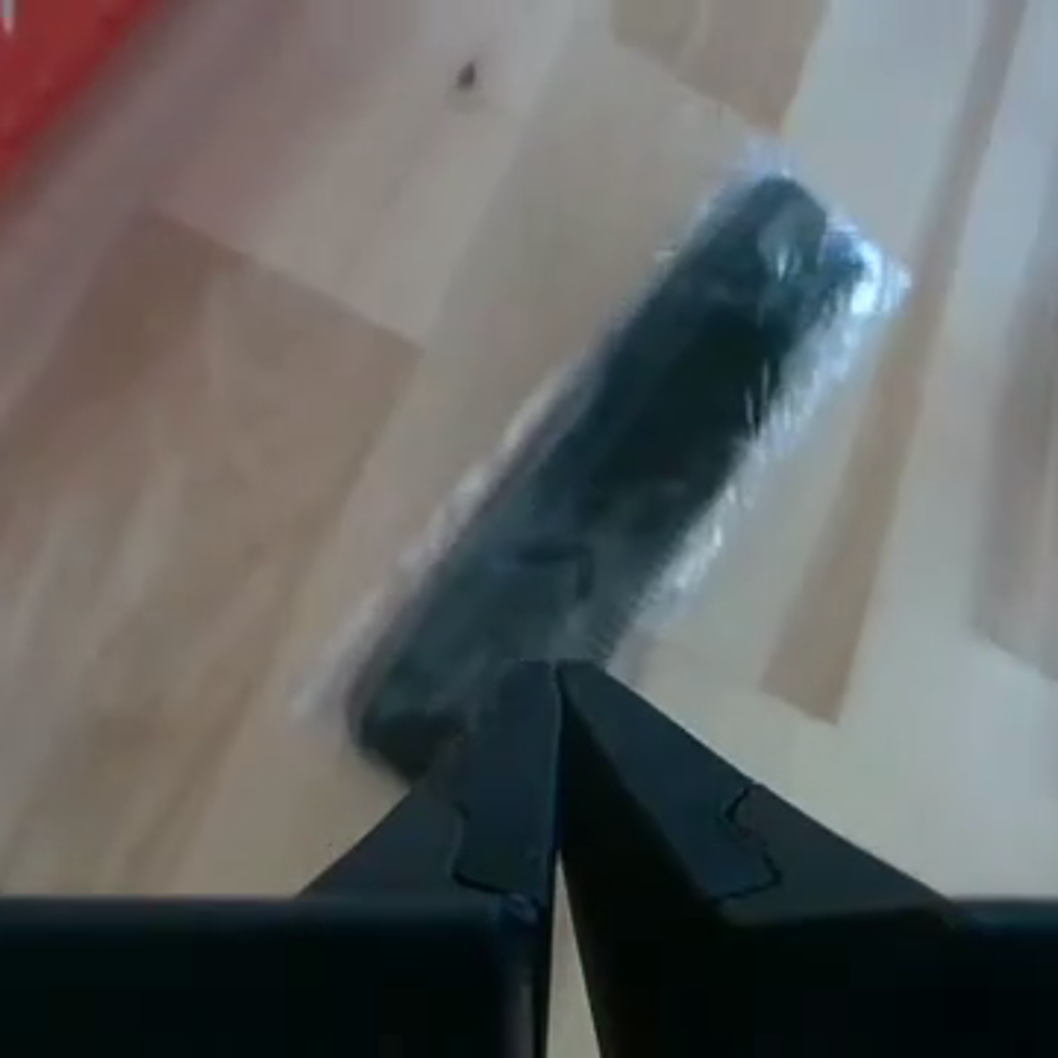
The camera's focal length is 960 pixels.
narrower than 9 cm, the wrapper near (580, 530)? Yes or no? -> Yes
